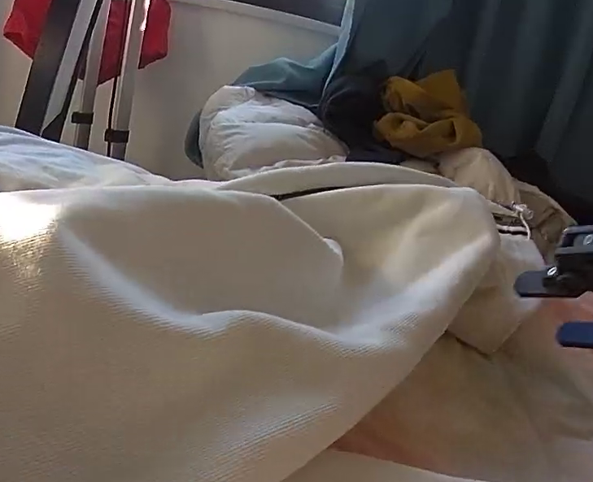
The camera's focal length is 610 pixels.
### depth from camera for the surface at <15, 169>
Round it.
39 cm.

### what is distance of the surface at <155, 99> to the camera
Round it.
146 cm.

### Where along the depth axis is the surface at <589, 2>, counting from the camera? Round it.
147 cm.

